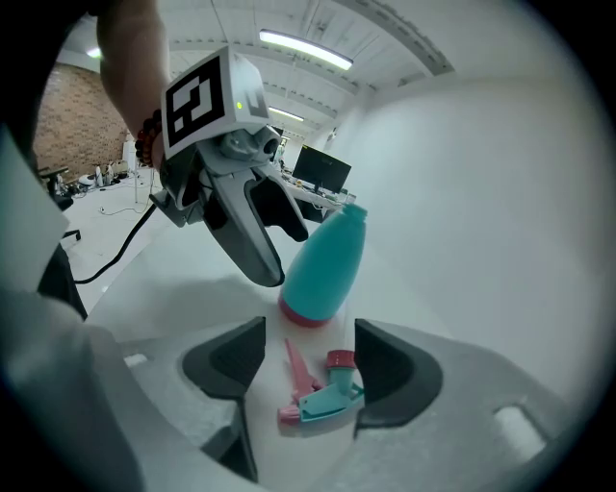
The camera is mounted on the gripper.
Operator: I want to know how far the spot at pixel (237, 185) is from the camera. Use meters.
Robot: The spot at pixel (237, 185) sits about 0.117m away.
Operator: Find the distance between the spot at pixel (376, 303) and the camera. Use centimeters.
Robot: 26.0cm, roughly.
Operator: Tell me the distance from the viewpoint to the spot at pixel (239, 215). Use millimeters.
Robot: 113mm.
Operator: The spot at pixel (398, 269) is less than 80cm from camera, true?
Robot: No.
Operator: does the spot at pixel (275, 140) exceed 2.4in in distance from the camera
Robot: Yes.
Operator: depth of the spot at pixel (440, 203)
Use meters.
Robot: Maybe 0.822m.
